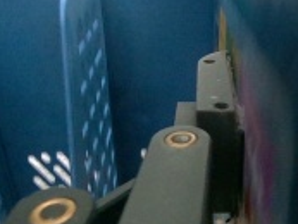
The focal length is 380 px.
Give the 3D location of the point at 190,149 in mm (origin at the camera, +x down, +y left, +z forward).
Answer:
(8, -9, 78)

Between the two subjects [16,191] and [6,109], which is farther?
[16,191]

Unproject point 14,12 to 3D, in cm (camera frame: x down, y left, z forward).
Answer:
(-6.1, 8.1, 24.6)

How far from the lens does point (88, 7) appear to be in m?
0.209

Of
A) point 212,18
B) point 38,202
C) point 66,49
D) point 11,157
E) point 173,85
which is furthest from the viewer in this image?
point 11,157

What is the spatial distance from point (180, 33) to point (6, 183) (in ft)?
0.561

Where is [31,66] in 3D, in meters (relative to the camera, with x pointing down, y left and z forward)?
(-0.030, 0.074, 0.262)

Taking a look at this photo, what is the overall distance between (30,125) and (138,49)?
0.312ft

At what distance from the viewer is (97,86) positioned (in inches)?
8.96

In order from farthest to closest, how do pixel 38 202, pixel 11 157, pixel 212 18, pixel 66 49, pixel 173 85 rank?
pixel 11 157, pixel 173 85, pixel 212 18, pixel 66 49, pixel 38 202

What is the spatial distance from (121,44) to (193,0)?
2.20 inches

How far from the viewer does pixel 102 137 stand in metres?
0.235

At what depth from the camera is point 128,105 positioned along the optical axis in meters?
0.278

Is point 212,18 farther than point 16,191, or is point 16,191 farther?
point 16,191

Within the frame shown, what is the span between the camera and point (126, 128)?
28.7 centimetres

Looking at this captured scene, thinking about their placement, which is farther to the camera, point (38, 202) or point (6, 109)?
point (6, 109)

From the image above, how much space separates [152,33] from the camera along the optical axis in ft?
0.823

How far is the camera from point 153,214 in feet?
0.203

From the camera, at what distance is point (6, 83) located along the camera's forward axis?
26.9 cm

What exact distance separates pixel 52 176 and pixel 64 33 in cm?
16.8

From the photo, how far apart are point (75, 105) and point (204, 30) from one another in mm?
110

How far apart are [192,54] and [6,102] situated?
13.0cm

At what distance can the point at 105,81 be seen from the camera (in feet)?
0.833
